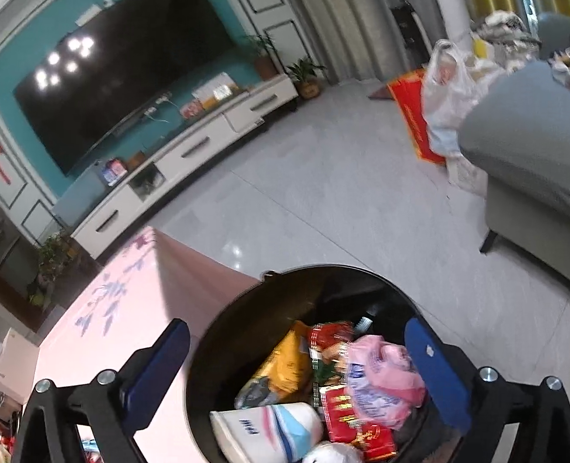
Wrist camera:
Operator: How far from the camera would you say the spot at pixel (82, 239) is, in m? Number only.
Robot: 1.549
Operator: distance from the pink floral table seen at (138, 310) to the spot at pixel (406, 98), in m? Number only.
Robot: 0.984
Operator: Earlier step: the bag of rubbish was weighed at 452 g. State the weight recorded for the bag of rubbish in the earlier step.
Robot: The bag of rubbish weighed 452 g.
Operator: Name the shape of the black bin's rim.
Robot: Round
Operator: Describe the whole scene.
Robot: A gripper's two jaws reach over a black bin holding wrappers, a paper cup and other rubbish, beside a table with a pink floral covering. Behind it is a living room with a shiny grey tiled floor, a grey sofa, and a large TV on a teal wall above a long white cabinet. Bags stand on the floor near the sofa, and potted plants sit near the cabinet.
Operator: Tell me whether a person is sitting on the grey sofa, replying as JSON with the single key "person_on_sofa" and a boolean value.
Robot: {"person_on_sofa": false}
